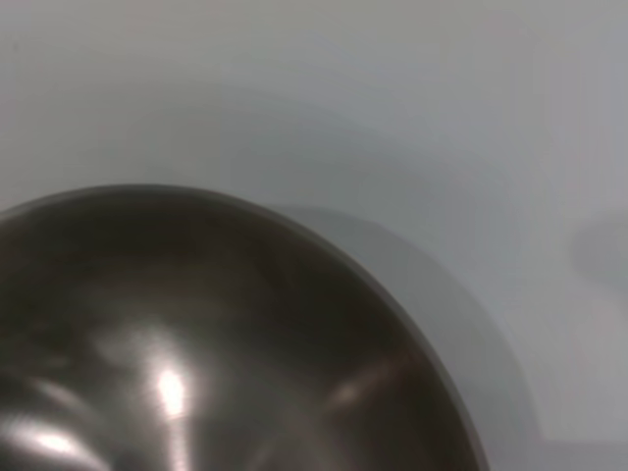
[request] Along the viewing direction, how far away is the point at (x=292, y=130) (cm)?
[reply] 29.4 centimeters
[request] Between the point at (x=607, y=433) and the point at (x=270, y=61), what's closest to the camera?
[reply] The point at (x=607, y=433)
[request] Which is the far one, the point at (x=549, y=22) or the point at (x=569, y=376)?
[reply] The point at (x=549, y=22)
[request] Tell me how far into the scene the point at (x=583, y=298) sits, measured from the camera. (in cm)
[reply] 25.0 centimeters
